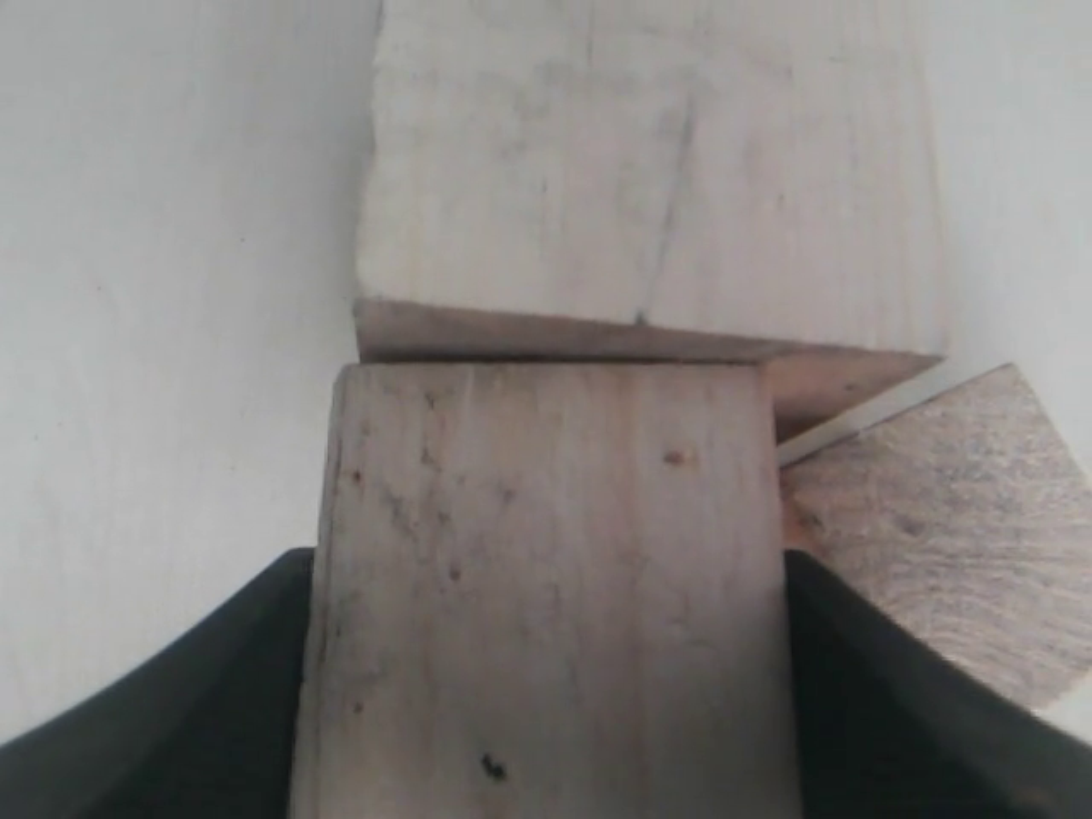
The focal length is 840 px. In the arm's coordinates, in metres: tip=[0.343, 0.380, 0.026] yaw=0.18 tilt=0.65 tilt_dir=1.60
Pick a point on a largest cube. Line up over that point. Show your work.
Largest cube: at (659, 173)
Where the gripper would land: (554, 612)
Error right in the image ≈ 0.009 m
Error up in the image ≈ 0.055 m
Image right, in the arm's axes = (cos(yaw), sin(yaw)) = (cos(0.18), sin(0.18)) = (0.984, 0.179)
Image up, in the arm's axes = (-sin(yaw), cos(yaw)) = (-0.179, 0.984)
Move = error right × image right + error up × image up = 0.009 × (0.984, 0.179) + 0.055 × (-0.179, 0.984) = (-0.001, 0.056) m
New position = tip + move = (0.343, 0.380) + (-0.001, 0.056) = (0.342, 0.436) m
Length of the move = √((-0.001)² + 0.056²) = 0.056 m
Lined up before the move (within 0.02 m)? 0.056 ≥ 0.02, so no
